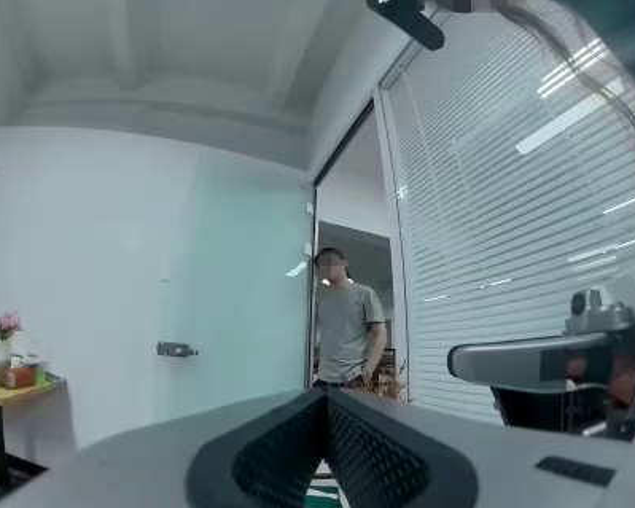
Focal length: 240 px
(1) Is the distance from the camera to the spot at (292, 158) greater than the distance to the spot at (113, 276)? True or false?
Solution: true
(2) Is it the spot at (514, 161) or the spot at (342, 228) that's closer to the camera?
Solution: the spot at (514, 161)
(3) Is the spot at (183, 203) out past 0.68 m from the camera? True or false?
Solution: true
(4) How far are the spot at (234, 199) and the spot at (183, 203) from each other?
Solution: roughly 0.35 m
